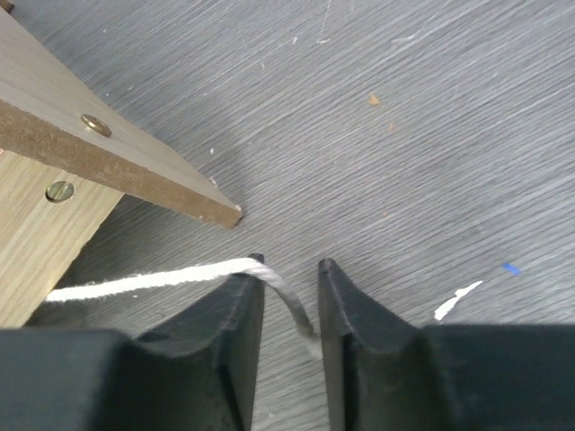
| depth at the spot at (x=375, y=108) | 215 mm. |
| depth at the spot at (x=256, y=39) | 254 mm. |
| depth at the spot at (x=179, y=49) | 276 mm. |
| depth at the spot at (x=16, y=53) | 170 mm. |
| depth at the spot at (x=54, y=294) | 268 mm. |
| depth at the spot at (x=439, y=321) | 181 mm. |
